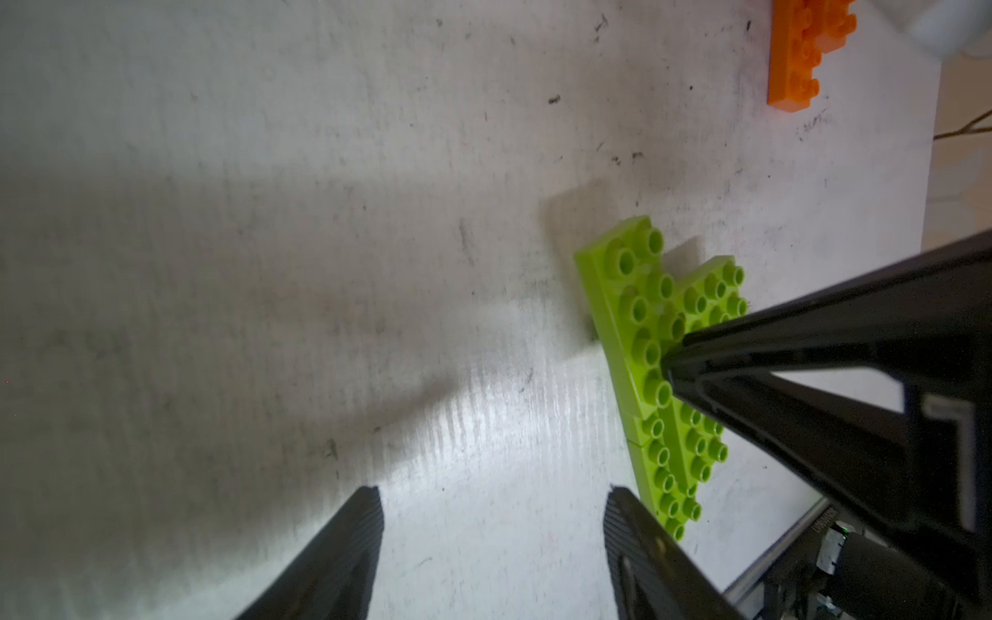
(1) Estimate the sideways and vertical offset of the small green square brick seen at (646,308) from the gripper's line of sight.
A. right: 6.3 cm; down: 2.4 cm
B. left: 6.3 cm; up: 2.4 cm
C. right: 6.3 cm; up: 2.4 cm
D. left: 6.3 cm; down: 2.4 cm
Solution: C
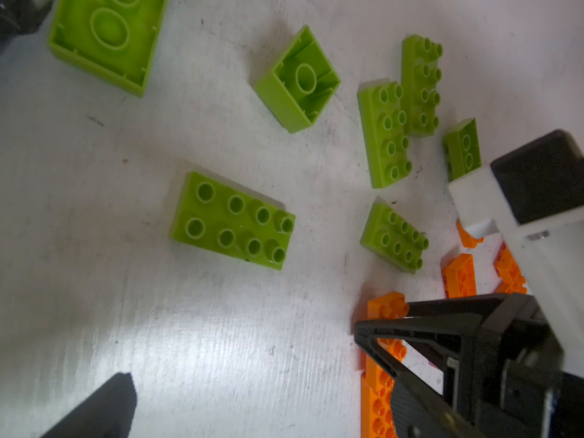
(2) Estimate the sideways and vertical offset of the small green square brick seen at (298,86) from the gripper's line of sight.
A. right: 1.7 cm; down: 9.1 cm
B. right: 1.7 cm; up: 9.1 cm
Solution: B
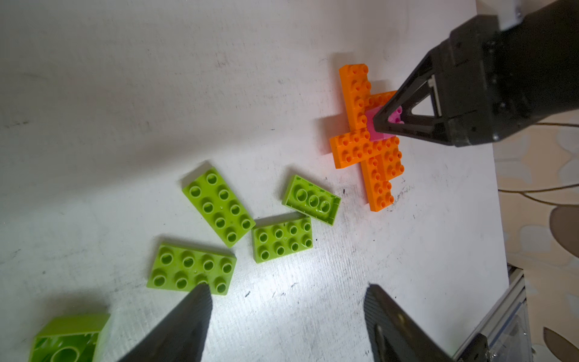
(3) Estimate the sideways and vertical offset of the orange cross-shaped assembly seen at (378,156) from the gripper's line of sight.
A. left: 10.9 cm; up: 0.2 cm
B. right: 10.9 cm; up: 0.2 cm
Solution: B
